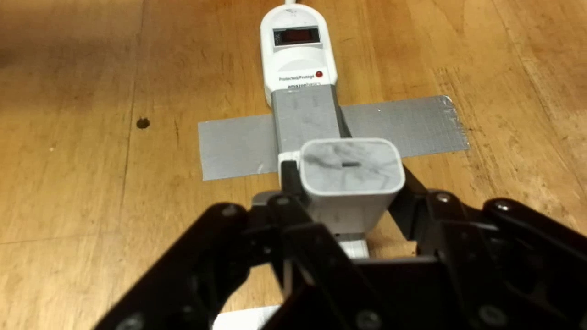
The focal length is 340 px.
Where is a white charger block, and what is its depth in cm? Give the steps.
Position in the image: (346, 208)
Edge pixels: (303, 187), (403, 184)
Size in pixels = √((403 - 303)² + (187 - 184)²) = 100 px
Physical size ≈ 4.1 cm
Depth = focal length · physical size / size in pixels = 340 · 4.1 / 100 = 13.9 cm
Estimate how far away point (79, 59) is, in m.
0.272
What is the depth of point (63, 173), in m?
0.231
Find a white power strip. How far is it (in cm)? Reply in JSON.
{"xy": [297, 61], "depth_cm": 23.2}
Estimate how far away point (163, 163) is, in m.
0.234
